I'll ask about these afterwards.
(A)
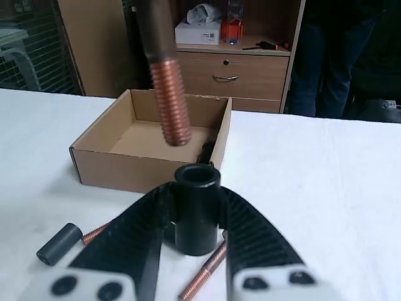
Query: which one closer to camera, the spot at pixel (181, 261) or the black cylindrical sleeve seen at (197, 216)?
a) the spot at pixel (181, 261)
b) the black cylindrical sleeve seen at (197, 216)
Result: b) the black cylindrical sleeve seen at (197, 216)
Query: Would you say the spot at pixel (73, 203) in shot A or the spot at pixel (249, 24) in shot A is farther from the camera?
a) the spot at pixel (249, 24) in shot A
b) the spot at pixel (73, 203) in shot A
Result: a) the spot at pixel (249, 24) in shot A
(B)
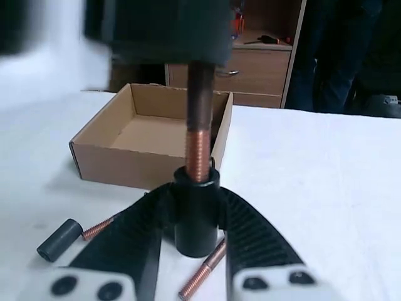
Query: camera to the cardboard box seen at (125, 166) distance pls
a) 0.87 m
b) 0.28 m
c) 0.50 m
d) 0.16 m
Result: b) 0.28 m
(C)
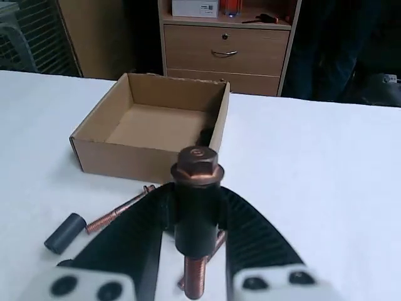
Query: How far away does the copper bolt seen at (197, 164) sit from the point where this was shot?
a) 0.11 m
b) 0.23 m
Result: a) 0.11 m
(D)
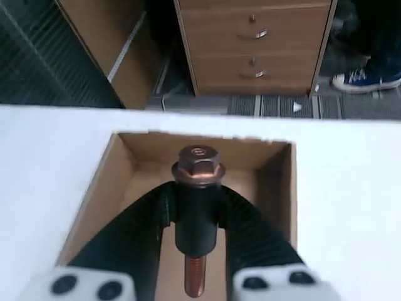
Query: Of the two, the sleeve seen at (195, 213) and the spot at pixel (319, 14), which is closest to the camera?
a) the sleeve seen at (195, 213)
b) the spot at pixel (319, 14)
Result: a) the sleeve seen at (195, 213)
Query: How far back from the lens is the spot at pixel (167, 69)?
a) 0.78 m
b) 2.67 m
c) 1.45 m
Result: c) 1.45 m
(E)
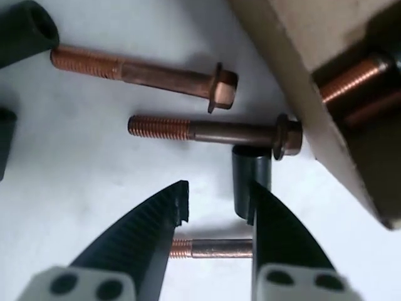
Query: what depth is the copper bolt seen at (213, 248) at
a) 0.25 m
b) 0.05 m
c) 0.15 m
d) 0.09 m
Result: c) 0.15 m
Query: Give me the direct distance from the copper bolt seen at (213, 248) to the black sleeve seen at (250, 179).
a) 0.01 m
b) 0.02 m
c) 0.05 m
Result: c) 0.05 m
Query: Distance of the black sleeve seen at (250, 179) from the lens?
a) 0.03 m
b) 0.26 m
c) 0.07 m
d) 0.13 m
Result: d) 0.13 m
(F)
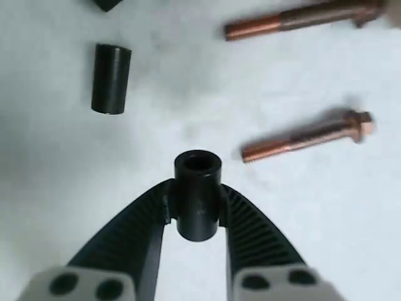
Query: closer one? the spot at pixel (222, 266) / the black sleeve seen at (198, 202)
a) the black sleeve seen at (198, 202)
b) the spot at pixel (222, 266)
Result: a) the black sleeve seen at (198, 202)
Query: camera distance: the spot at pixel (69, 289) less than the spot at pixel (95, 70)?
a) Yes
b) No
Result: a) Yes
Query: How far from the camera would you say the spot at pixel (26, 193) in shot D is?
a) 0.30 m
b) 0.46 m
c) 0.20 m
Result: a) 0.30 m
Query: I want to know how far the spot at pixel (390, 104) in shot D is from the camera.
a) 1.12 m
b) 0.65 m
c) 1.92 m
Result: a) 1.12 m
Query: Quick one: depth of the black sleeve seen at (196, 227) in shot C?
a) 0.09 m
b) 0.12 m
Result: b) 0.12 m
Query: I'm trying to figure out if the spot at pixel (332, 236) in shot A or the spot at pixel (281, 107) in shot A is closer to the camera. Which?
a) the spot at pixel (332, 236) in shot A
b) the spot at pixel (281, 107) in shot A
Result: a) the spot at pixel (332, 236) in shot A
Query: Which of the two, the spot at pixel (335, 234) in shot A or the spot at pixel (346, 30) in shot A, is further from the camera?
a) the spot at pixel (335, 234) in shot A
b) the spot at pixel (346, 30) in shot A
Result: b) the spot at pixel (346, 30) in shot A
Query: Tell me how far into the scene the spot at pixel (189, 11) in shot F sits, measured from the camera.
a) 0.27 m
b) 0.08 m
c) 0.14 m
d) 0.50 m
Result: c) 0.14 m
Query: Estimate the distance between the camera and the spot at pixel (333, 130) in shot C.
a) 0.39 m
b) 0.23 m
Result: a) 0.39 m
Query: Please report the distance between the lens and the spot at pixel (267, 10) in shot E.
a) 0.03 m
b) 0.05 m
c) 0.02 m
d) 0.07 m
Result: d) 0.07 m
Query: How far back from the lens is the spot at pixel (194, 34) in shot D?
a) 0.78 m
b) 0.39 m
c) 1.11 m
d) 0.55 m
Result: c) 1.11 m
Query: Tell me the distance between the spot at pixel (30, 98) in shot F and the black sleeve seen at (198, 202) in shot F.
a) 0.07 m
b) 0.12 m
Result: b) 0.12 m
